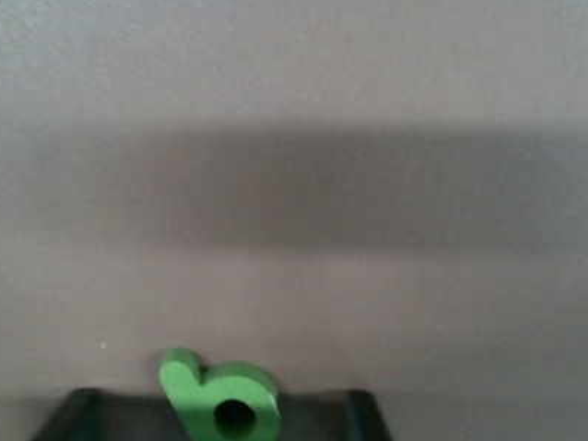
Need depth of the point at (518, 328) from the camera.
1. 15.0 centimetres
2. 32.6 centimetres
1

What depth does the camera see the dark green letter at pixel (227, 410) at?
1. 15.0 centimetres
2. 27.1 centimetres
1

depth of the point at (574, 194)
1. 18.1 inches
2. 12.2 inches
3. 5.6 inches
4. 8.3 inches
3

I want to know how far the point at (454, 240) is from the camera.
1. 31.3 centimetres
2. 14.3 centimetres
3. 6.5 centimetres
2

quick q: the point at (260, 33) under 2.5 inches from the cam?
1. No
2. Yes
1

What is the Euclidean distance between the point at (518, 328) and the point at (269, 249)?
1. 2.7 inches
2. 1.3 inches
1

